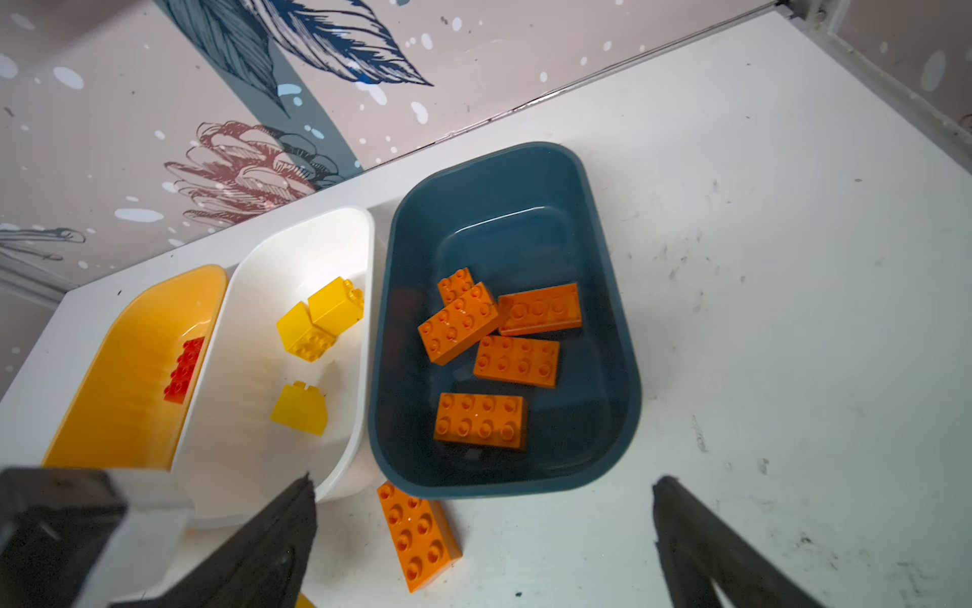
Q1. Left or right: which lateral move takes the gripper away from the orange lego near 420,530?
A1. right

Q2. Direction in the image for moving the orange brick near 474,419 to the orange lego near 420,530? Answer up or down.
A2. down

